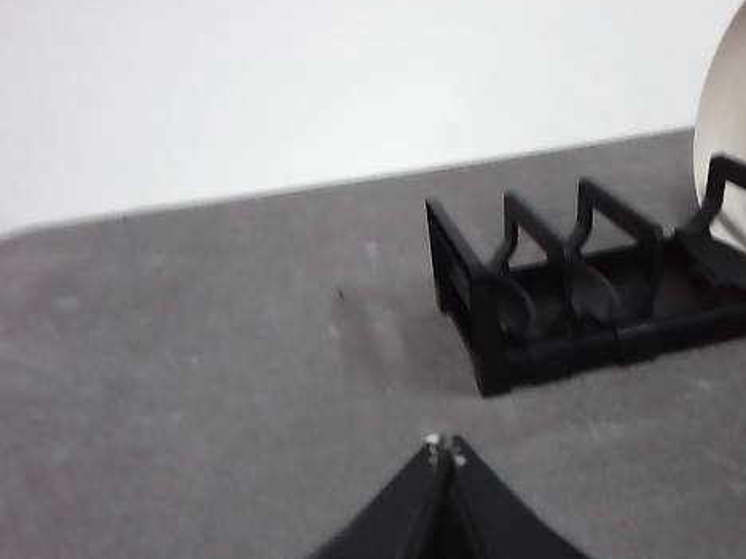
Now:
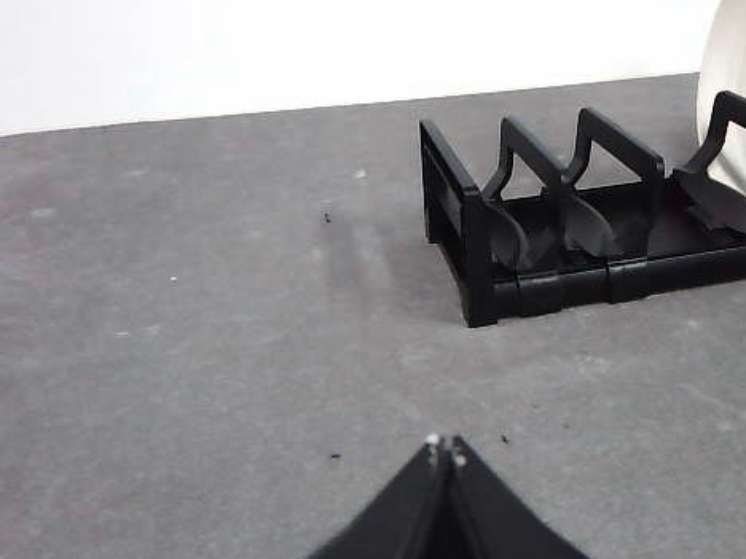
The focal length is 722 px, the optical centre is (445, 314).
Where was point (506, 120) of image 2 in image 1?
[508, 196]
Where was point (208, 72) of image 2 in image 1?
[222, 158]
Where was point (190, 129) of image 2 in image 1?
[207, 213]
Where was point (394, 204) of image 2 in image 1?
[405, 277]
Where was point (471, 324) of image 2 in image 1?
[484, 394]
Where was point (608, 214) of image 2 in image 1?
[613, 278]
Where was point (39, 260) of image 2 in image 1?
[65, 350]
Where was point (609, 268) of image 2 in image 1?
[617, 331]
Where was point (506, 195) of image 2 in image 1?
[512, 263]
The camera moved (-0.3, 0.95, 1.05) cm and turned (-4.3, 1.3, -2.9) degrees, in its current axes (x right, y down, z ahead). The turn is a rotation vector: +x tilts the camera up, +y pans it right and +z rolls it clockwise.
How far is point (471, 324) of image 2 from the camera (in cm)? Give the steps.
Match in image 1: (484, 394)
Lens distortion: small
Corrected for the turn = (484, 394) rotated by (4.3, -1.3, 2.9) degrees = (465, 341)
Shift in y = 341 - 324 = 17 px
Pixels from centre = 341 - 314 = 27 px
Depth = (focal length * move down - pixels from centre * move ahead) / shift = (722 * 0.95 - 27 * 1.05) / 17 = (685.9 - 28.35) / 17 = 657.55 / 17 = 38.7 cm
